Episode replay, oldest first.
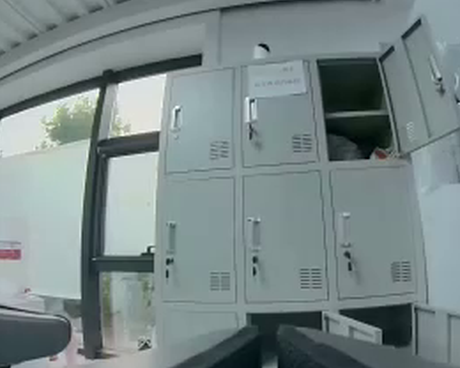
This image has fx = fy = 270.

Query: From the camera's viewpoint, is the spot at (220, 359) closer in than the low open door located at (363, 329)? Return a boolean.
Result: true
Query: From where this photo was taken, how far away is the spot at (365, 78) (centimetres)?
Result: around 99.6 cm
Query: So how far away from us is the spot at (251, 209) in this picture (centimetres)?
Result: around 87.8 cm
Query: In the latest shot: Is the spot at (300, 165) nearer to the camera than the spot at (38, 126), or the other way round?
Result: the spot at (300, 165)
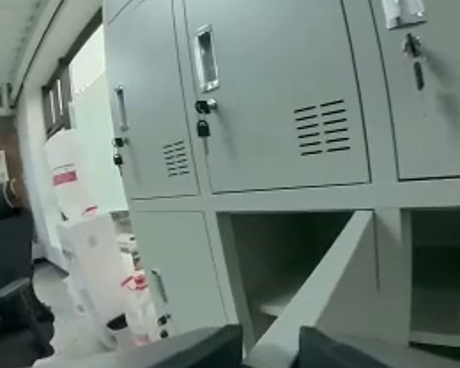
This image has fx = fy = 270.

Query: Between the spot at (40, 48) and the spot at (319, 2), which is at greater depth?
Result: the spot at (40, 48)
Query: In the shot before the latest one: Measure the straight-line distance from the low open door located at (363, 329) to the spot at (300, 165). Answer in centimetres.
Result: around 54.2 cm
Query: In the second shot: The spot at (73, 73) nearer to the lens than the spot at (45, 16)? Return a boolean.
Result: false
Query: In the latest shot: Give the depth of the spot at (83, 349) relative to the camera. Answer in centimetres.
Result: around 162.6 cm
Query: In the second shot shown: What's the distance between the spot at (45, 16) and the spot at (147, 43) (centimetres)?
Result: around 267.4 cm
